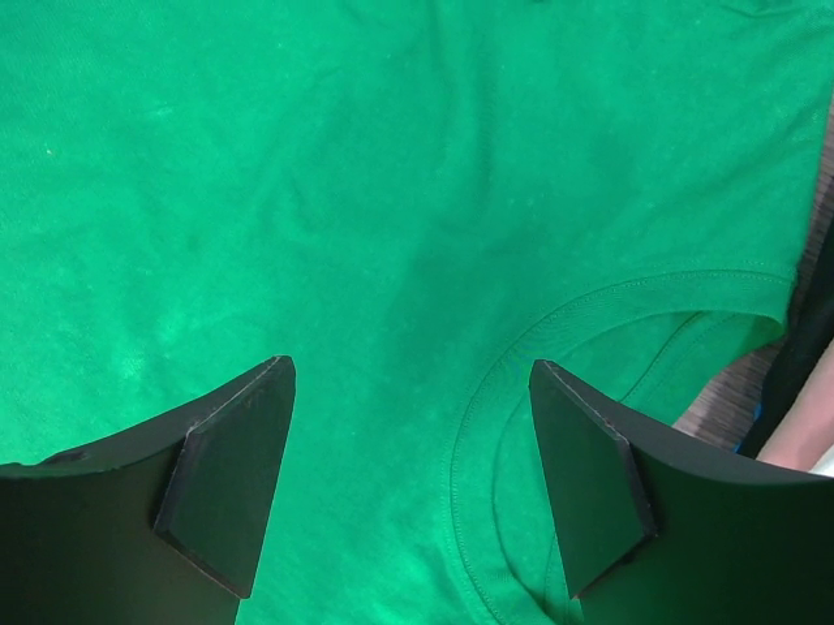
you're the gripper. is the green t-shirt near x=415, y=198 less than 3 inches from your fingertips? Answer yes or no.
no
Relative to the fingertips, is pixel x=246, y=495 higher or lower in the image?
lower
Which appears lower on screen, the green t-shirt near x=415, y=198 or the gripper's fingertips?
the gripper's fingertips
